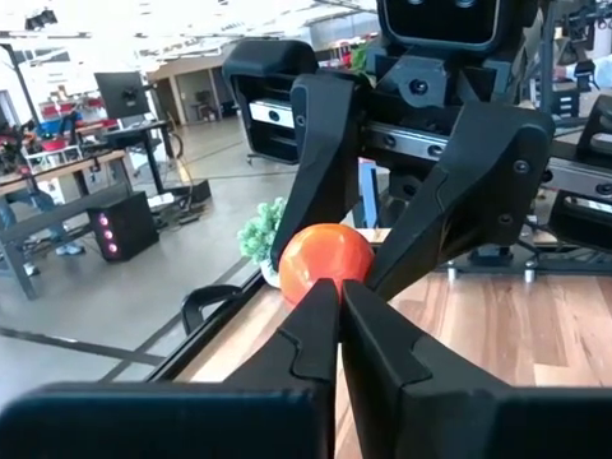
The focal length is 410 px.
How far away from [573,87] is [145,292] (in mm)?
2817

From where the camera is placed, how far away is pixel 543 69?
4.698 ft

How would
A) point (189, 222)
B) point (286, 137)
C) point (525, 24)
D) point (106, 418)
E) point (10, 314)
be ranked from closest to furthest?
point (106, 418) → point (525, 24) → point (286, 137) → point (10, 314) → point (189, 222)

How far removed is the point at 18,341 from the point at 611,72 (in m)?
3.443

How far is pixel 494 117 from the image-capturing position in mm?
136

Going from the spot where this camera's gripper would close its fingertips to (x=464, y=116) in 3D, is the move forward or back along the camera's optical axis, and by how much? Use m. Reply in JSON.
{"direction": "forward", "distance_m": 0.030}

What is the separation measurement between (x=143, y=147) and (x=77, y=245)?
1228 millimetres

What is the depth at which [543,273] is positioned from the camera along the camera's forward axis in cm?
59.9

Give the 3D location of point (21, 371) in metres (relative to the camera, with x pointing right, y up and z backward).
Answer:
(-1.571, -0.784, -2.240)

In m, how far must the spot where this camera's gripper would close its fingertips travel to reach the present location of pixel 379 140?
0.096

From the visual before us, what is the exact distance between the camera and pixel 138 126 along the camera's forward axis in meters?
4.101

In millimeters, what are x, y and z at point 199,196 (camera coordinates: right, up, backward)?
(-1211, 370, -4697)

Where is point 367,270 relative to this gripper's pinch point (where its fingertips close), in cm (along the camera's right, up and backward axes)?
(0.9, 0.8, -1.4)

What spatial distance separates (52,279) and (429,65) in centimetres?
402.1

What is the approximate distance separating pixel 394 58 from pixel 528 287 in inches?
20.07

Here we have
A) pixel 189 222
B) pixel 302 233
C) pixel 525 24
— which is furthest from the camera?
pixel 189 222

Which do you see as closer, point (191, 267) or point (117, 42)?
point (191, 267)

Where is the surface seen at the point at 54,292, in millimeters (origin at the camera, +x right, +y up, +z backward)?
(-2002, -501, -3245)

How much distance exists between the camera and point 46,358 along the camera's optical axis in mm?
2324

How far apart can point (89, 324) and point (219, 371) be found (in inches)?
98.86

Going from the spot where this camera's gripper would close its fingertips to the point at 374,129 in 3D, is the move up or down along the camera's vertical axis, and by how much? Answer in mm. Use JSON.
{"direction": "up", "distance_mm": 63}

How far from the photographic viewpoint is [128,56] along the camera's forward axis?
5229mm

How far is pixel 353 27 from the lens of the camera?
200.72 inches

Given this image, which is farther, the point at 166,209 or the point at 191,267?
the point at 166,209

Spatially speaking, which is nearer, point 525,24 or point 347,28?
point 525,24

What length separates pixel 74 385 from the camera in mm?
37

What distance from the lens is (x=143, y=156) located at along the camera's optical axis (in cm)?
474.0
